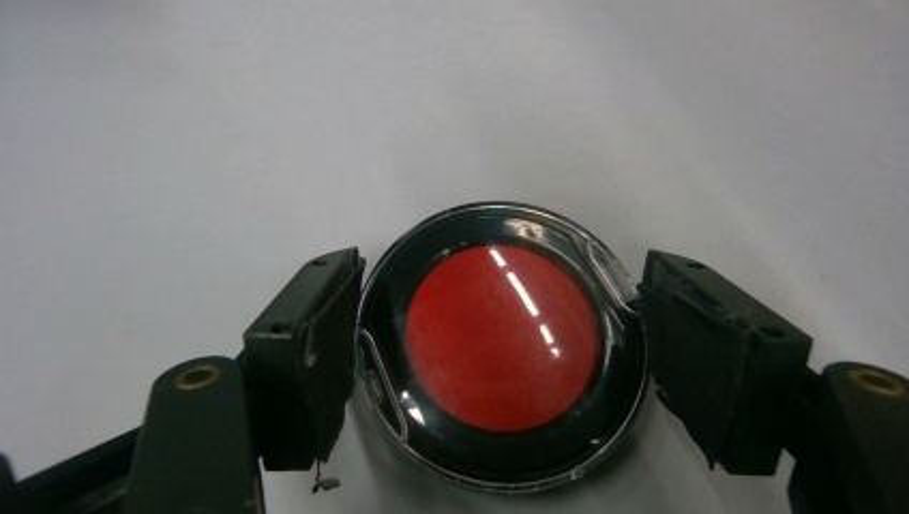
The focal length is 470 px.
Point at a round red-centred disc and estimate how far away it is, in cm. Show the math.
Location: (502, 341)
Opposite edges: (414, 294), (587, 381)
Apparent size = sqrt((587 - 414)**2 + (381 - 294)**2) = 194 px
Physical size ~ 3.4 cm
Depth = focal length * physical size / apparent size = 470 * 3.4 / 194 = 8.2 cm
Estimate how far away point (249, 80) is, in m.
0.144
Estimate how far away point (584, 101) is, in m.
0.137
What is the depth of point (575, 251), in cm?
9.1
